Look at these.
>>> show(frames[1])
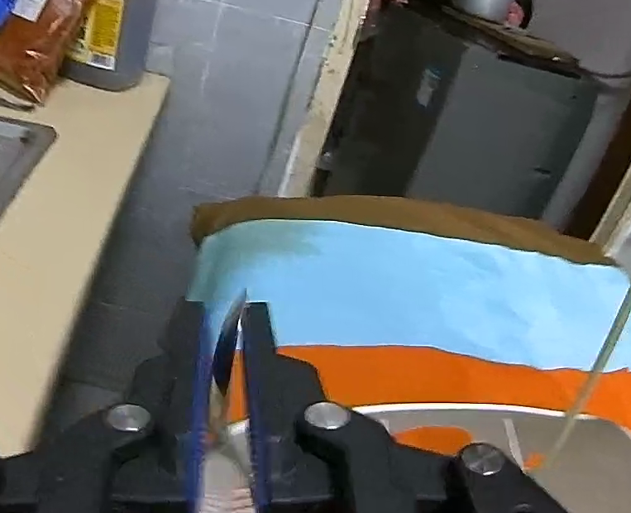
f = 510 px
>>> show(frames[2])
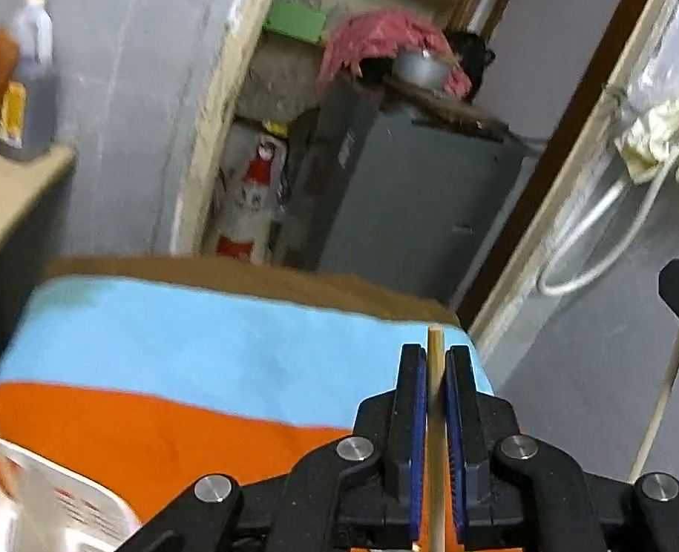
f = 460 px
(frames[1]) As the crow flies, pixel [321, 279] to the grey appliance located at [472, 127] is ninety-three centimetres.
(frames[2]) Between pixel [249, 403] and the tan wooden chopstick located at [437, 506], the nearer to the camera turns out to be the tan wooden chopstick located at [437, 506].
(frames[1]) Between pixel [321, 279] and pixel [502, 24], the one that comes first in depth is pixel [321, 279].
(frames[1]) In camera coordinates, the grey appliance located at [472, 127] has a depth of one hundred eighteen centimetres.
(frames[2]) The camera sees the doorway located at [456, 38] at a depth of one hundred sixty-three centimetres.
